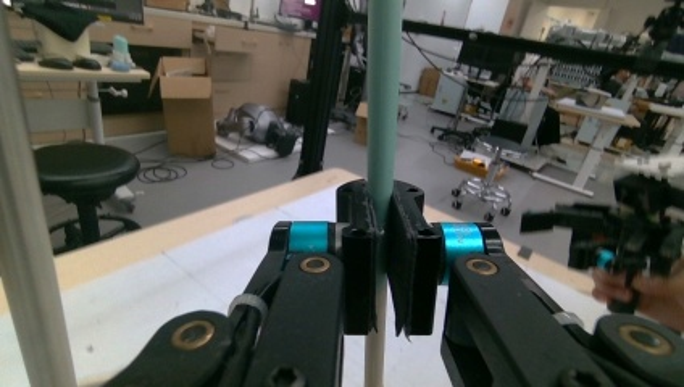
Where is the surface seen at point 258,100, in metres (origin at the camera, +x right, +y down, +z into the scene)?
(-0.724, -0.806, 3.039)

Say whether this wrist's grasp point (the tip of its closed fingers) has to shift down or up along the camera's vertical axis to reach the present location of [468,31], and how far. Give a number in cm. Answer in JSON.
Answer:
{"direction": "up", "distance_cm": 50.8}

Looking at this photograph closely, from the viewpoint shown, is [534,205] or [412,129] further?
[412,129]

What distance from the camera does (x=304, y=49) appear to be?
3.319 metres

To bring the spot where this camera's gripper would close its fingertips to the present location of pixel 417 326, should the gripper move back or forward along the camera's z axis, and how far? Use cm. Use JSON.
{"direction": "back", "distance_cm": 3.1}

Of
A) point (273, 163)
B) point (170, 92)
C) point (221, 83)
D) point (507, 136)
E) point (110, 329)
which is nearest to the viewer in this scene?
point (110, 329)

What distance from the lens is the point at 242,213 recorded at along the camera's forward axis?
577 mm

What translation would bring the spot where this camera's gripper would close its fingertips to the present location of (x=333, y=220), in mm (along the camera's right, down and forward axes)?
(-25, 38, 486)

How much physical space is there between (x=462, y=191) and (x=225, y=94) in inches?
74.99

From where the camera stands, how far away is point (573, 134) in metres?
4.481

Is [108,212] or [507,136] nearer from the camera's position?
[108,212]

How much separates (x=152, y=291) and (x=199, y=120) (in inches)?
78.29

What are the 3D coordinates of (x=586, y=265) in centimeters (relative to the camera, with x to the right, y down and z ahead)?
(21.2, 6.2, 30.1)

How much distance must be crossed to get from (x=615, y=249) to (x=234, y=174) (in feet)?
6.674

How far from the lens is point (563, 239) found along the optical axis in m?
2.048

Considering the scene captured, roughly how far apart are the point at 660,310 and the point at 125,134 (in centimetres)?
270.3

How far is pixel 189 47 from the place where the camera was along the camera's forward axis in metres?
2.522

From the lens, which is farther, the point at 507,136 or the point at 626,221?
the point at 507,136

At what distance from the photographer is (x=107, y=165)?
1.063 meters

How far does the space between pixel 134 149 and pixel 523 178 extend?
302.8 cm

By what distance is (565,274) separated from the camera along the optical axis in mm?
577

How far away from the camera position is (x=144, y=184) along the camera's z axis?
1843 millimetres

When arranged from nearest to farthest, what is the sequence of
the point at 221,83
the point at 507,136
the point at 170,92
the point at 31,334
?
the point at 31,334
the point at 170,92
the point at 221,83
the point at 507,136

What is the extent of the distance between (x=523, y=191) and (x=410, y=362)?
273.5cm

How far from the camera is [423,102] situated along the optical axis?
17.466ft

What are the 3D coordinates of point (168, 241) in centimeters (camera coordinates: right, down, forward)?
(-23.9, 6.6, 48.0)

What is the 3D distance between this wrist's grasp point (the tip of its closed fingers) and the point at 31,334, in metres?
0.183
